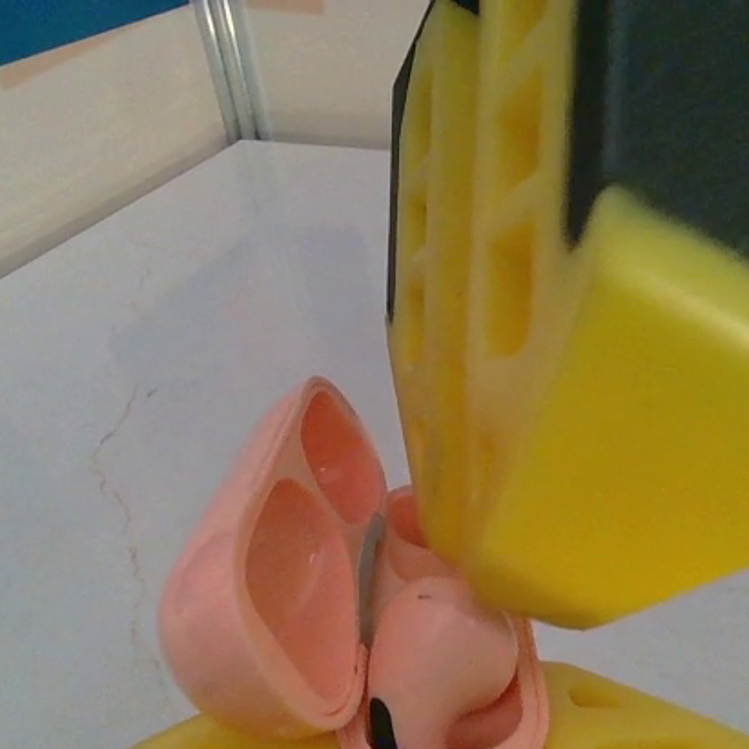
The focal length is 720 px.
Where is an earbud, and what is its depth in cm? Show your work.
Location: (441, 666)
Edges: (376, 630), (475, 710)
Apparent span = √((475 − 376)² + (710 − 630)²) = 127 px
Physical span ≈ 1.2 cm
Distance = focal length × physical span ÷ apparent span = 720 × 1.2 ÷ 127 = 6.8 cm
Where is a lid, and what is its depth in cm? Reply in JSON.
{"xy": [239, 584], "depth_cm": 6.0}
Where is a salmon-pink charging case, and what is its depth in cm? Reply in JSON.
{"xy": [250, 618], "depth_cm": 5.9}
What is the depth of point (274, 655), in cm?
6.0
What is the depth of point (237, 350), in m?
0.45
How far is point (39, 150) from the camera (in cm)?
60.3
